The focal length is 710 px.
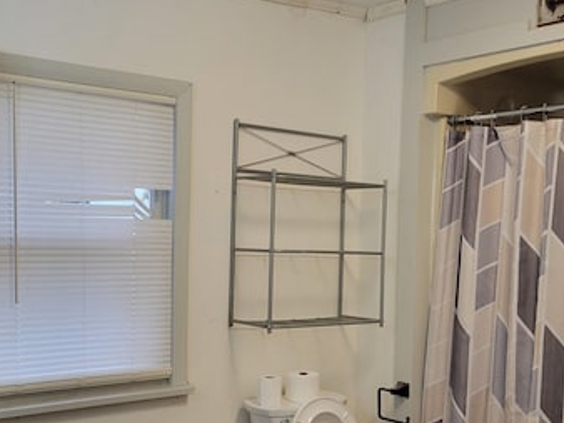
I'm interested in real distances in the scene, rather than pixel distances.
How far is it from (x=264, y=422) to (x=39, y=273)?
3.46 ft

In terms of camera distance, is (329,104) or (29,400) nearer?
(29,400)

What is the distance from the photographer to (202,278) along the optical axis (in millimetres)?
2808

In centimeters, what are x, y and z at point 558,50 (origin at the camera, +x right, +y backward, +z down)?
(101, -268, -58)

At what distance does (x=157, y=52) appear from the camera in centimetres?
271

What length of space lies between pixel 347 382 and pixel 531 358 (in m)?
0.88

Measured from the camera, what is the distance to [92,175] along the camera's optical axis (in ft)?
8.32

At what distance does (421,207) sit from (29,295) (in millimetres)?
1643

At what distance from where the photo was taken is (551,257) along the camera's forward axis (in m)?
2.67

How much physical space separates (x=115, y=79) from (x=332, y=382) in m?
1.64

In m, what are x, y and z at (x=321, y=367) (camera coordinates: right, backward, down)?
(0.18, -3.19, 0.70)

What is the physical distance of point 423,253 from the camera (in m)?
3.09

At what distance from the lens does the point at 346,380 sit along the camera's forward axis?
10.7ft

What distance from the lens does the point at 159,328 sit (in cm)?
269

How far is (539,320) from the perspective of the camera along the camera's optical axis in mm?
2667

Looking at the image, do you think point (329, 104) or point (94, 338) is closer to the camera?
point (94, 338)

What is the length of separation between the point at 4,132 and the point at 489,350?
200 centimetres

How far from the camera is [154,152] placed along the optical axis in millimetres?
2692

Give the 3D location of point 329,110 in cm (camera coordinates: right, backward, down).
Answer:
(21, -323, -45)

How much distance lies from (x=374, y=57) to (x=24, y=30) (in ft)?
5.20

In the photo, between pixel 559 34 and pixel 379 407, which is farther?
pixel 379 407
